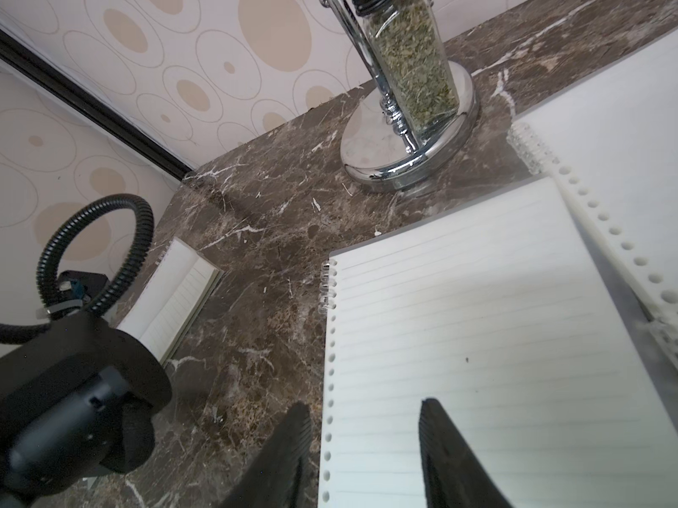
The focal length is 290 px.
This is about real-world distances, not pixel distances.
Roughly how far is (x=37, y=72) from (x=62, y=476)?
0.681 metres

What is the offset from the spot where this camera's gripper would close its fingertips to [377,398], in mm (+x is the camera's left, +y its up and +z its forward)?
(-16, -36, 86)

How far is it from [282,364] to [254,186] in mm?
281

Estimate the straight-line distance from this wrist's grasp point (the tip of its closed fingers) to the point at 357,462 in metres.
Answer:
0.102

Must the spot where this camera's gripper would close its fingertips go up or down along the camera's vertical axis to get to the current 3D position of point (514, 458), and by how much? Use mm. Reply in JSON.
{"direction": "down", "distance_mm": 40}

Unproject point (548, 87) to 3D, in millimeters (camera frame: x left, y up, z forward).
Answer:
(-167, 124, 212)

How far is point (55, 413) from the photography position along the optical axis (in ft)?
0.510

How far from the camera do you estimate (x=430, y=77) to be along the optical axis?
20.5cm

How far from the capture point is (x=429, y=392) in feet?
0.535

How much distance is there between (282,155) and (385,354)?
341 mm

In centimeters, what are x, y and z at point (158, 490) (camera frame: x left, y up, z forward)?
(16.0, -19.7, 27.0)

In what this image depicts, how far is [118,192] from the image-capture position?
0.648 meters

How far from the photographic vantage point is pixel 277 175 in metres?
0.417

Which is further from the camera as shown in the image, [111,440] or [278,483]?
[111,440]

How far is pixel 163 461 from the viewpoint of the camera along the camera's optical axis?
0.931 feet

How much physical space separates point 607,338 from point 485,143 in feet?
0.518

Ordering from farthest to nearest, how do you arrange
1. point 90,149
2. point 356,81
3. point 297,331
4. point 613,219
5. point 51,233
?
point 90,149
point 51,233
point 356,81
point 297,331
point 613,219

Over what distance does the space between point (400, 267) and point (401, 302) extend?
0.027 meters

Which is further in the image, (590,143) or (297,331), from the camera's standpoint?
(297,331)

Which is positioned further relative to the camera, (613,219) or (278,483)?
(613,219)

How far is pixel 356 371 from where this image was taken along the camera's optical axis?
198mm

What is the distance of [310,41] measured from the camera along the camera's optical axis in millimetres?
412

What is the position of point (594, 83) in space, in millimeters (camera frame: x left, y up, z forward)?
(-181, 113, 185)

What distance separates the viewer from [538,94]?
8.45 inches

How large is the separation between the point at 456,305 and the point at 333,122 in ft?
1.003

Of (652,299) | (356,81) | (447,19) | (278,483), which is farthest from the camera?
(356,81)

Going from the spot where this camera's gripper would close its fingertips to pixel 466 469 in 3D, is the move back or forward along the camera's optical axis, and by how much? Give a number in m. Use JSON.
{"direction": "back", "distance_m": 0.032}
